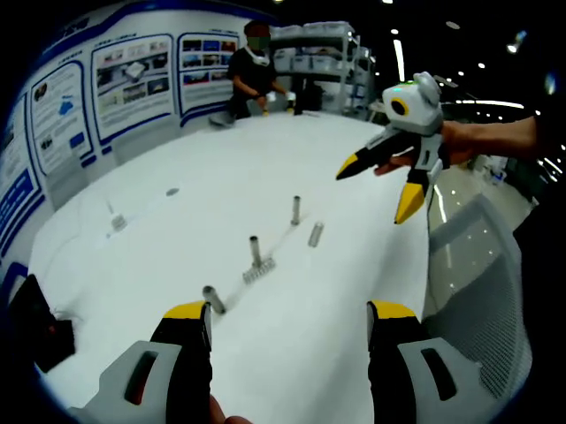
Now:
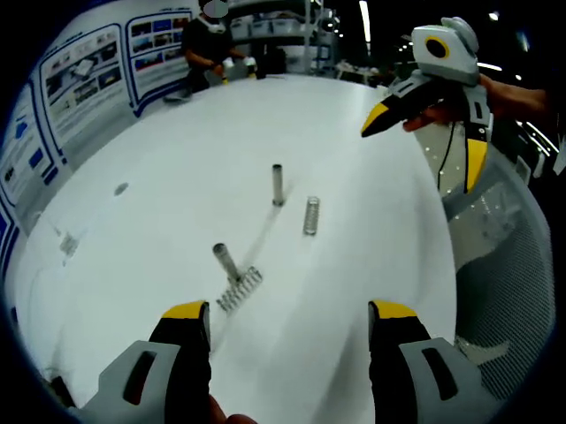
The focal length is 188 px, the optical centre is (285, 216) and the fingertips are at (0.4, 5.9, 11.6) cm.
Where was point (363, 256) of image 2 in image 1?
[346, 265]
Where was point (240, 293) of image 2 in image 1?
[258, 273]
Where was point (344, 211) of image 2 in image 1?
[340, 234]
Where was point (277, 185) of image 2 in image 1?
[295, 210]
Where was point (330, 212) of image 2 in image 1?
[330, 233]
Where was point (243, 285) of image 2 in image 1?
[261, 269]
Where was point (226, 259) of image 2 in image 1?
[256, 247]
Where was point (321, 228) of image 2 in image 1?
[321, 243]
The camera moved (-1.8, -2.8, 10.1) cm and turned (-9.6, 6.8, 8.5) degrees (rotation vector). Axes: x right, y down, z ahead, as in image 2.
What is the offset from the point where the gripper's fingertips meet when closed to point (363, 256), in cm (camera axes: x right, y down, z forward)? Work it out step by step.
Same point in image 1: (346, 265)
Lens distortion: small
Without the rotation = (346, 265) rotated by (9.6, -6.8, -8.5) degrees = (325, 224)
Parallax in x = 325 - 363 = -38 px
Pixels from centre = 325 - 285 = 40 px
Depth = (focal length * move right - pixels from centre * move ahead) / parallax = (188 * (-1.8) - 40 * 10.1) / (-38) = (-338.4 - 404) / (-38) = -742.4 / (-38) = 19.5 cm
Right of the camera ≈ 8.6 cm
Down from the camera ≈ 4.5 cm
Offset = (right, down, depth) - fingertips = (8.6, 4.5, 19.5) - (0.4, 5.9, 11.6) = (8.2, -1.4, 7.9) cm
Between the fingers? no
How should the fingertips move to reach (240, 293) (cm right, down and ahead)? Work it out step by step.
Same point in image 1: (258, 273)
Lens distortion: small
Without the rotation = (258, 273) rotated by (9.6, -6.8, -8.5) degrees = (243, 246)
Parallax in y = 246 - 293 = -47 px
Pixels from centre = 246 - 216 = 30 px
Depth = (focal length * move down - pixels from centre * move ahead) / parallax = (188 * (-2.8) - 30 * 10.1) / (-47) = (-526.4 - 303) / (-47) = -829.4 / (-47) = 17.6 cm
Right of the camera ≈ -4.7 cm
Down from the camera ≈ 7.9 cm
Offset = (right, down, depth) - fingertips = (-4.7, 7.9, 17.6) - (0.4, 5.9, 11.6) = (-5.1, 2.0, 6.0) cm
Between the fingers? no
